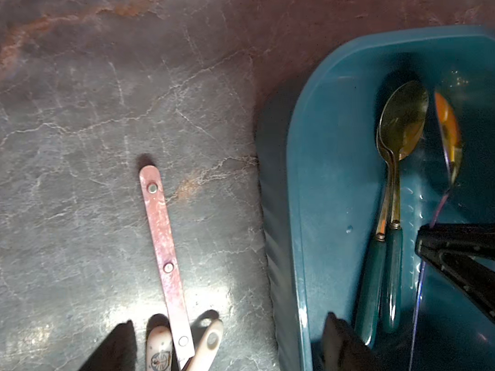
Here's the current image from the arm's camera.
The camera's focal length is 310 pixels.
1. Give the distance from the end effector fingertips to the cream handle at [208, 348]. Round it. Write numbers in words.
Twelve centimetres.
